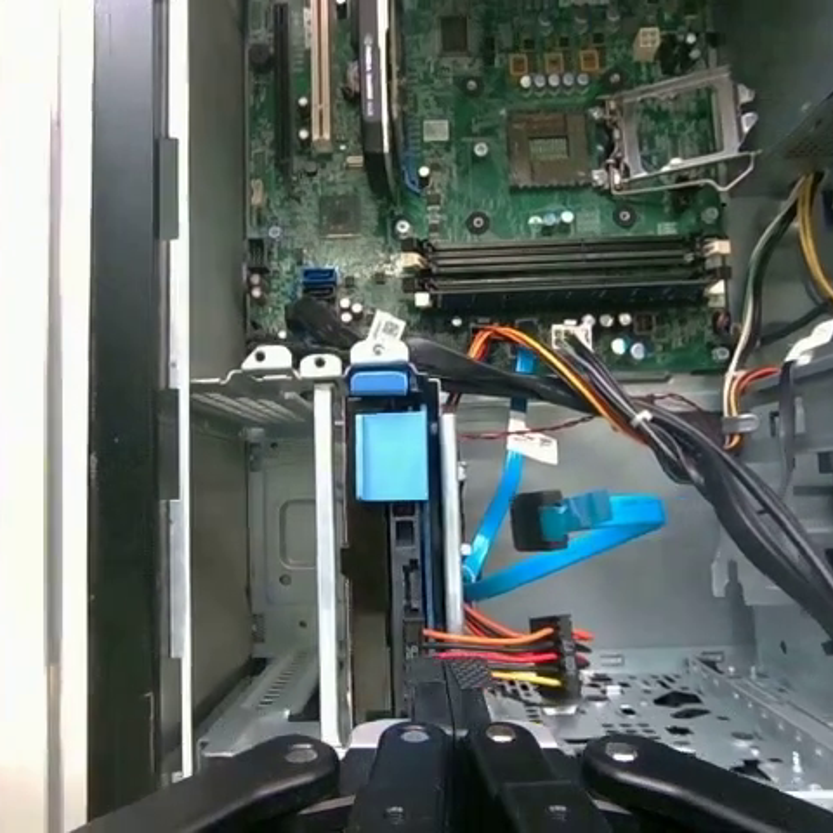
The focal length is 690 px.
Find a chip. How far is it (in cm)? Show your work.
Pixel: (549, 139)
Edges: (509, 150), (589, 147)
Span in the image = √((589 − 509)² + (150 − 147)²) = 80 px
Real span ≈ 4.1 cm
Depth = focal length × real span ÷ span in the image = 690 × 4.1 ÷ 80 = 35.4 cm
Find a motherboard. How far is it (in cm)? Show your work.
Pixel: (441, 169)
Edges: (249, 186), (708, 186)
Span in the image = 708 − 249 = 459 px
Real span ≈ 23.5 cm
Depth = focal length × real span ÷ span in the image = 690 × 23.5 ÷ 459 = 35.3 cm
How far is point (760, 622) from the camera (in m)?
0.33
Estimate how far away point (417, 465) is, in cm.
20.5
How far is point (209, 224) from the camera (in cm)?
29.4
